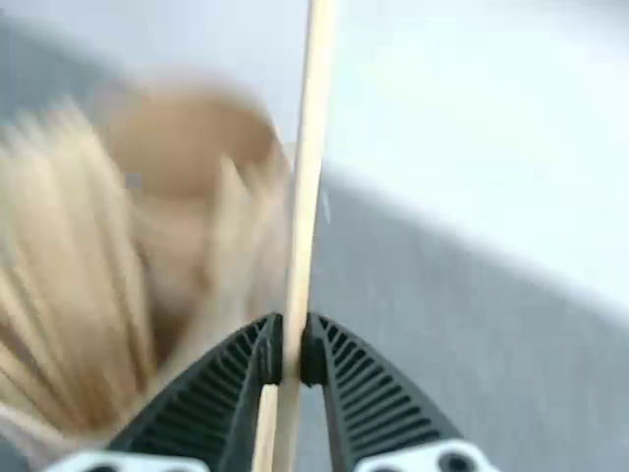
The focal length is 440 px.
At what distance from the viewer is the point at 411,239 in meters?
0.408

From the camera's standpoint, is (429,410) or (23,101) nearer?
(429,410)

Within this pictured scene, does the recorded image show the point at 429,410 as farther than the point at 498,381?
No

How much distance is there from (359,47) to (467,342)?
25.5cm

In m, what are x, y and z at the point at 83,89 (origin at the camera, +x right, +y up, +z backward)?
(-0.226, 0.137, -0.415)

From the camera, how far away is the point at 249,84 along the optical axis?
1.418 ft

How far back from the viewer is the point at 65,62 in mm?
431

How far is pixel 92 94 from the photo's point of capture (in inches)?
16.32

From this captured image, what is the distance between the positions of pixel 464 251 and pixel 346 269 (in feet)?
0.397

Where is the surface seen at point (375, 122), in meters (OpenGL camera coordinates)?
(0.046, 0.105, -0.406)

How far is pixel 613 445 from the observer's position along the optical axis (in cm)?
32.4

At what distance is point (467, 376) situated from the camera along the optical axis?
1.098 feet

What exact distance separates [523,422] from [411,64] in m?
0.286

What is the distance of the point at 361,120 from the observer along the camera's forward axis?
41.1cm

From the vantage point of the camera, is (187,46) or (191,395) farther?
(187,46)

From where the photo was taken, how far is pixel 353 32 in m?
0.361

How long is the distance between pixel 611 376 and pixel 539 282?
94 millimetres
